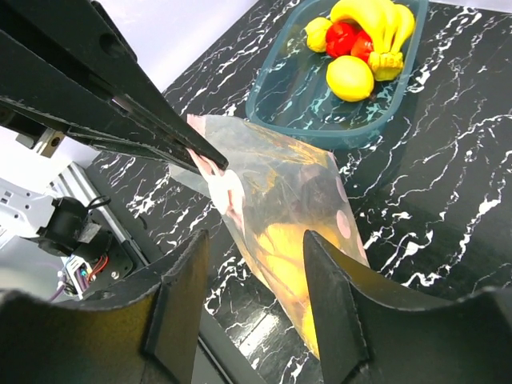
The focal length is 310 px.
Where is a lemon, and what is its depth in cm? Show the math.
Location: (349, 75)
Edges: (339, 58), (360, 100)
Apparent size = √((360 − 339)² + (100 − 58)²) = 47 px
Real size ≈ 7.9 cm
Depth = focal length × real size ÷ apparent size = 310 × 7.9 ÷ 47 = 52.1 cm
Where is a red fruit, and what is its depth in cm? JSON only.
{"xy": [362, 50], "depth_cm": 52.7}
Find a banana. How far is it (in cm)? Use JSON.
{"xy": [406, 27], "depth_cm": 50.3}
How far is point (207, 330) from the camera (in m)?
0.455
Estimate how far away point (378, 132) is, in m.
0.507
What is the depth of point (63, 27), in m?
0.108
